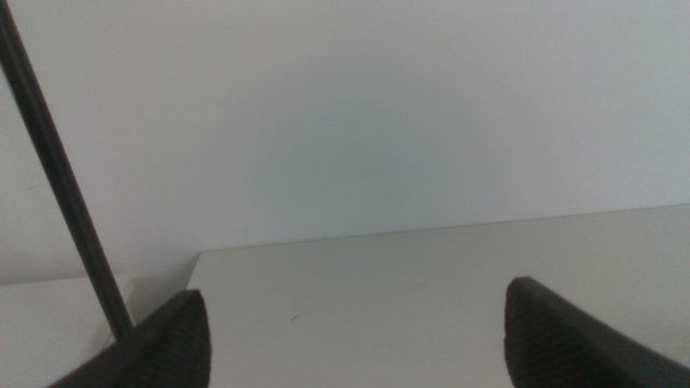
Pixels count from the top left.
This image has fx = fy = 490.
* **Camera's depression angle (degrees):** 26 deg
